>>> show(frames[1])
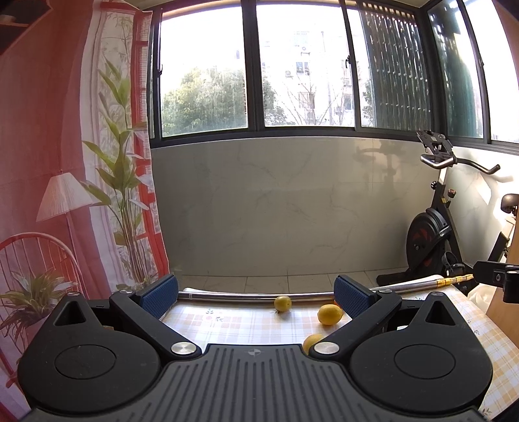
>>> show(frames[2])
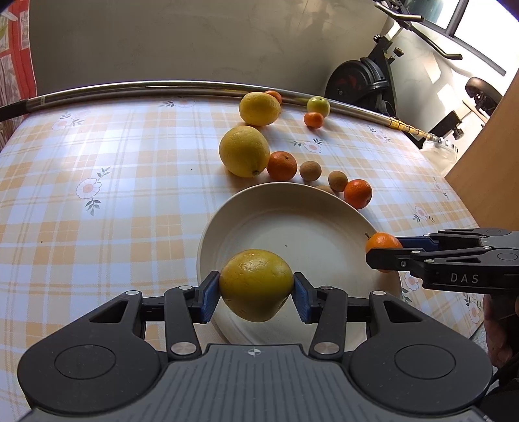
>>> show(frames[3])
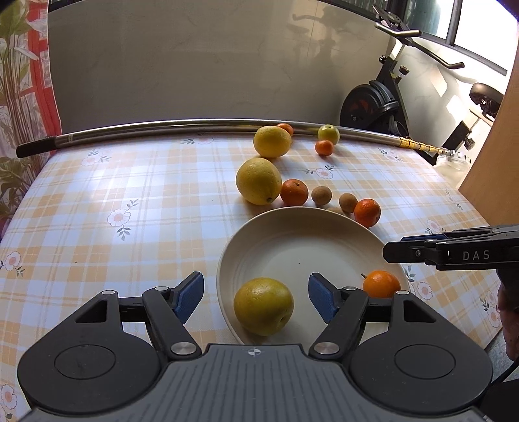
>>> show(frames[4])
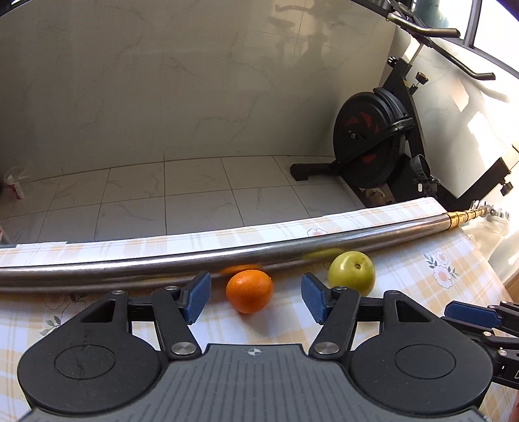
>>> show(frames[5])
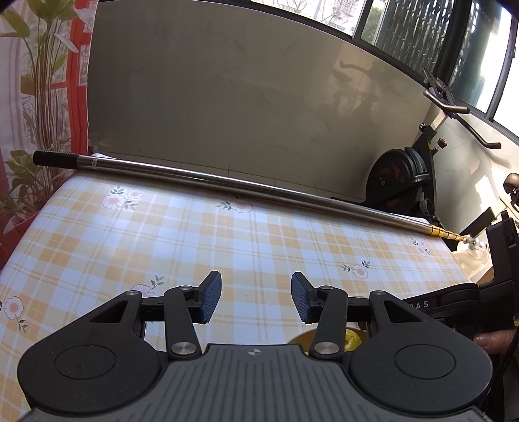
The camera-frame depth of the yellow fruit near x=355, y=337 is 0.2 m.
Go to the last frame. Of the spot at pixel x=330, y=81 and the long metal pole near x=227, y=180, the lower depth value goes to the long metal pole near x=227, y=180.
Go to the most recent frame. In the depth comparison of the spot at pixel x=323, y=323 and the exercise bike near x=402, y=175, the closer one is the spot at pixel x=323, y=323.
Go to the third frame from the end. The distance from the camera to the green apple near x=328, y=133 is 0.5 m.
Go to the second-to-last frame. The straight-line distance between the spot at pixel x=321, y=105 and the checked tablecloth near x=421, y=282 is 1.2 m.
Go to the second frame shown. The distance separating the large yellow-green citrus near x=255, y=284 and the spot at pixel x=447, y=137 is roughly 1.0 m.
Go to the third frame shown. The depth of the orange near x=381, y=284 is 0.2 m.
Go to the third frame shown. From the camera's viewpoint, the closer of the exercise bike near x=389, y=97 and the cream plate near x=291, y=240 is the cream plate.
